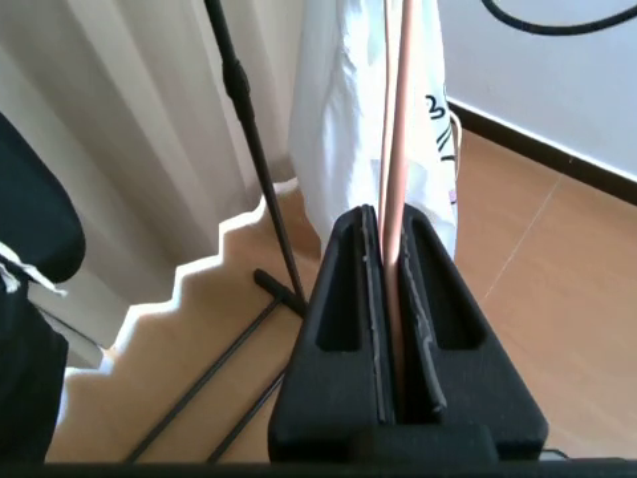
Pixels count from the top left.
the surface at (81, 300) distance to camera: 108.0 centimetres
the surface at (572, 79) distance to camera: 124.4 centimetres
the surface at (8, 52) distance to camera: 77.3 centimetres
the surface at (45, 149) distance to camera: 86.3 centimetres
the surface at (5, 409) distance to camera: 49.3 centimetres
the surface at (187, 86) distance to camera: 104.5 centimetres
